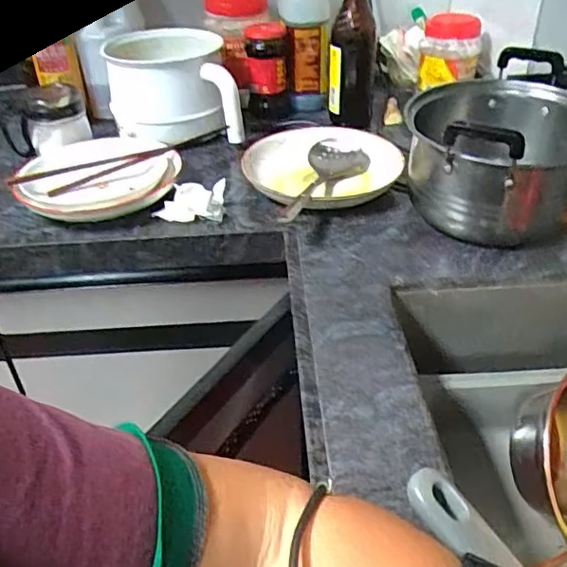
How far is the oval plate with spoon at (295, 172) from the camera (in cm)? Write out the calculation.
Edge pixels: (251, 184), (399, 149)
Actual size parallel to the image plane: about 20.1 cm
Size in the image = sqrt((399 - 251)^2 + (184 - 149)^2) = 152 px
Focal length: about 590 px
Depth = focal length * actual size / size in the image = 590 * 20.1 / 152 = 78.0 cm
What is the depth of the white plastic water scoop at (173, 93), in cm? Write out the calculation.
Edge pixels: (108, 84), (237, 84)
Actual size parallel to the image plane: about 18.9 cm
Size in the image = 237 - 108 = 129 px
Depth = focal length * actual size / size in the image = 590 * 18.9 / 129 = 86.4 cm
